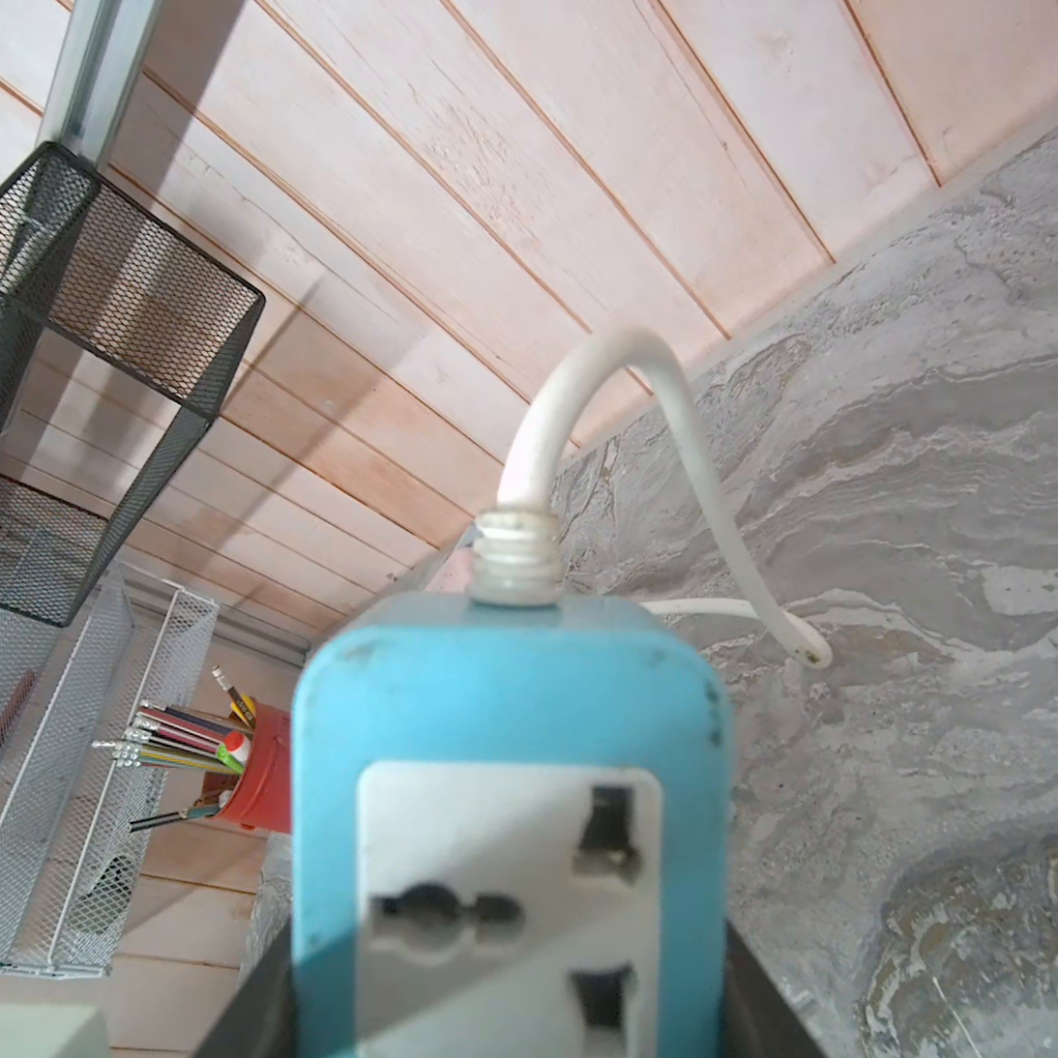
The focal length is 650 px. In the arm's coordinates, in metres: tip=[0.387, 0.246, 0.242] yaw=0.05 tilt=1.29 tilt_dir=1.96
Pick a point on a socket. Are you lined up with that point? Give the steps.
Socket: at (509, 914)
Spot straight below the gripper: (1039, 1043)
Offset right in the image ≈ 0.025 m (as if seen from straight overhead; perspective puts the point's pixel left of the landing spot)
Offset up in the image ≈ -0.005 m (as if seen from straight overhead; perspective puts the point's pixel above the landing spot)
Image right, in the arm's axes = (cos(yaw), sin(yaw)) = (cos(0.05), sin(0.05)) = (0.999, 0.050)
Image up, in the arm's axes = (-sin(yaw), cos(yaw)) = (-0.050, 0.999)
Move = offset right * image right + offset up * image up = 0.025 * (0.999, 0.050) + (-0.005) * (-0.050, 0.999) = (0.025, -0.004) m
New position = tip + move = (0.387, 0.246) + (0.025, -0.004) = (0.412, 0.242) m
Distance to move = sqrt(0.025^2 + (-0.004)^2) = 0.025 m
Lined up (within 0.02 m)? 0.025 >= 0.02, so no
